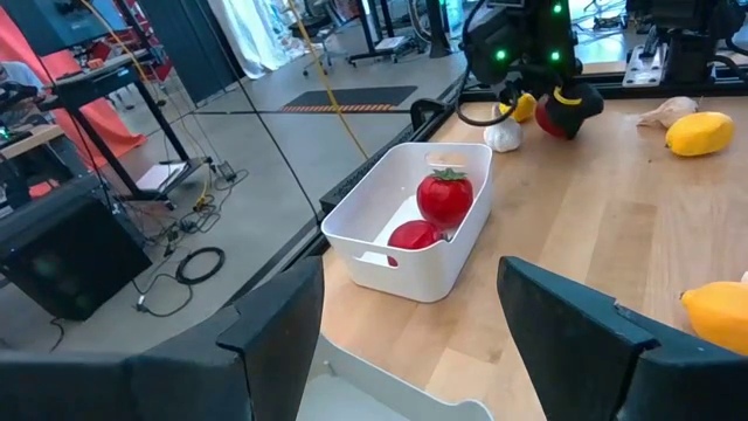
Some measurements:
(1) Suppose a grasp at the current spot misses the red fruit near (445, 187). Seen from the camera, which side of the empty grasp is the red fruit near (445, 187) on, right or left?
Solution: right
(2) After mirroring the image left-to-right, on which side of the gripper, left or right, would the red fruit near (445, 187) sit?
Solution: left
